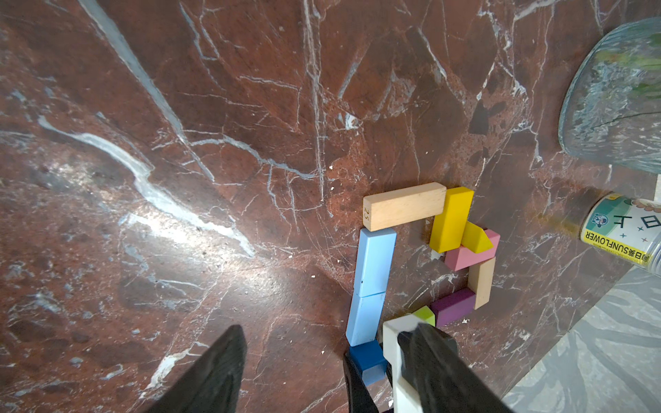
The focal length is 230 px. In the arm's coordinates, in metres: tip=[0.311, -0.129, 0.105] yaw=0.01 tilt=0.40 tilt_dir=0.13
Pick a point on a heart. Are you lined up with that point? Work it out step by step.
Heart: at (404, 205)
Going straight down, the gripper lands at: (281, 225)
Error right in the picture ≈ 0.100 m
Error up in the picture ≈ 0.005 m
Picture right, in the arm's axes = (cos(yaw), sin(yaw)) = (cos(0.01), sin(0.01)) = (1.000, 0.010)
Picture up, in the arm's axes = (-sin(yaw), cos(yaw)) = (-0.010, 1.000)
Move = error right × picture right + error up × picture up = 0.100 × (1.000, 0.010) + 0.005 × (-0.010, 1.000) = (0.100, 0.006) m
Target = tip + move = (0.311, -0.129) + (0.100, 0.006) = (0.411, -0.123) m
Distance to move = √(0.100² + 0.006²) = 0.100 m
Lined up (within 0.02 m)? 0.100 ≥ 0.02, so no
